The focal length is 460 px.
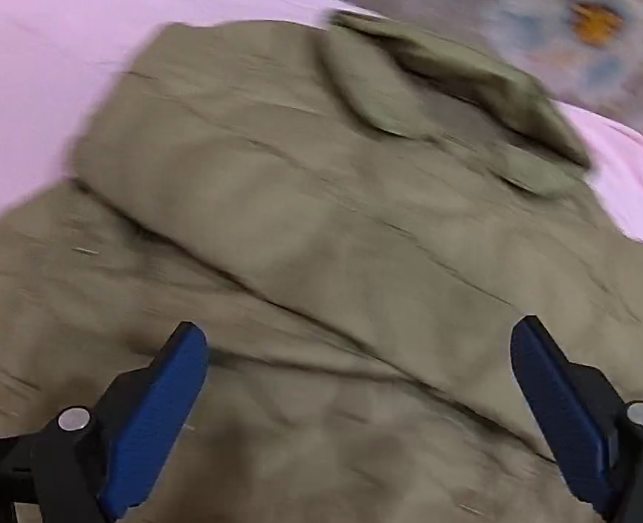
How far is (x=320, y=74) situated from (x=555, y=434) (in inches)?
12.11

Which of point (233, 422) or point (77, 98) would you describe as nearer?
point (233, 422)

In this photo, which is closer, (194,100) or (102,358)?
(102,358)

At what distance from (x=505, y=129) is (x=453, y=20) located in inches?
6.87

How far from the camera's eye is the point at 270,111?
0.292 m

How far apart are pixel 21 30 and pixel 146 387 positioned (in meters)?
0.340

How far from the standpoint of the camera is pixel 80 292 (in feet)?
0.596

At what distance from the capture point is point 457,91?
37.3 cm

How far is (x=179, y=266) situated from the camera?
20.7 centimetres

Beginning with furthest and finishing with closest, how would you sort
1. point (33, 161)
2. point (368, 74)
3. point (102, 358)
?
point (368, 74) > point (33, 161) > point (102, 358)

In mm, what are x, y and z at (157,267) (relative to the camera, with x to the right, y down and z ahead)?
(-76, 4, 203)

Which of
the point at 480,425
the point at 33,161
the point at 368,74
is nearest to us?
the point at 480,425

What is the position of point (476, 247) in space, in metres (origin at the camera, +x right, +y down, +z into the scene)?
(0.097, -0.008, 0.278)

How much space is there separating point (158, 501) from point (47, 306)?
3.61 inches

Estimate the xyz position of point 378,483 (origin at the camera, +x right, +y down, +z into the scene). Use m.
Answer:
(0.021, 0.091, 0.170)

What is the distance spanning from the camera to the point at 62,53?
0.284 metres

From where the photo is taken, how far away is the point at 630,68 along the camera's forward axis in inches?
16.90

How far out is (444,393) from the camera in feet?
0.682

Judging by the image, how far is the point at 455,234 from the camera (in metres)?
0.280

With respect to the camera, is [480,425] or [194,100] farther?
[194,100]

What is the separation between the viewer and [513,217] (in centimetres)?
30.0

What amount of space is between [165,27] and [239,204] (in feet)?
0.587

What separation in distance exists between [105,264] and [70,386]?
0.060 metres
